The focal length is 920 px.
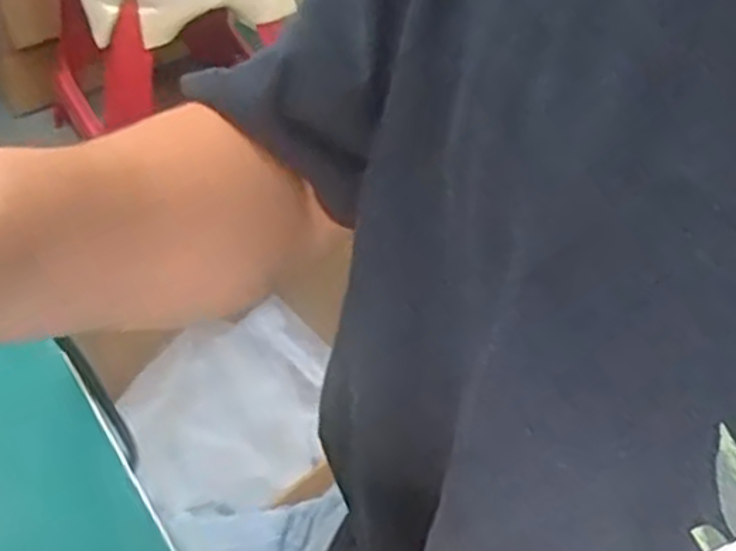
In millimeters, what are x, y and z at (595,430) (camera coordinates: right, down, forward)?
(64, 42, 271)

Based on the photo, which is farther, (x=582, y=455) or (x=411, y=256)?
(x=411, y=256)

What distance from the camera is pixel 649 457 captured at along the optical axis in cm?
25.8

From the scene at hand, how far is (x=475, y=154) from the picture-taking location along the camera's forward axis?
0.30 metres

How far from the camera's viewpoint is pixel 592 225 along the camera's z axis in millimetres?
253

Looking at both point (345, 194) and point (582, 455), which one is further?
point (345, 194)

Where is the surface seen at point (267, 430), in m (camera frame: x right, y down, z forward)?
(-0.126, 0.186, 1.155)

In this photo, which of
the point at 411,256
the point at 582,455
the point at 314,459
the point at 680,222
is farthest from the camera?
the point at 314,459

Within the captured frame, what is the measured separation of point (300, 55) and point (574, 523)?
0.18 metres

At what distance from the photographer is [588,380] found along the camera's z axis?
26.9cm

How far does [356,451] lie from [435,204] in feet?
0.48

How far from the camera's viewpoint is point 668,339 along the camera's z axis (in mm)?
243

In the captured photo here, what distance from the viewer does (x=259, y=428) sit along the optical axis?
1.15 metres

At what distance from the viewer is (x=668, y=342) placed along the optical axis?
243 mm

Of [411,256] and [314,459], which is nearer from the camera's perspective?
[411,256]

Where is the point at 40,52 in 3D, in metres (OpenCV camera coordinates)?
(-0.602, -0.408, 1.609)

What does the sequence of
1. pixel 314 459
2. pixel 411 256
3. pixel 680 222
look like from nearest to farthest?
1. pixel 680 222
2. pixel 411 256
3. pixel 314 459

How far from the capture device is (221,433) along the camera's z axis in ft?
3.73

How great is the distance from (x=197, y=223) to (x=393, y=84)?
0.09m

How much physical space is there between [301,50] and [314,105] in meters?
0.02

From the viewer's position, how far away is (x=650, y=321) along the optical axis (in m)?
0.25

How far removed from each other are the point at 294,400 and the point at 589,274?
0.94m

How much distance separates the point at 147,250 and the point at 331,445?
196 millimetres
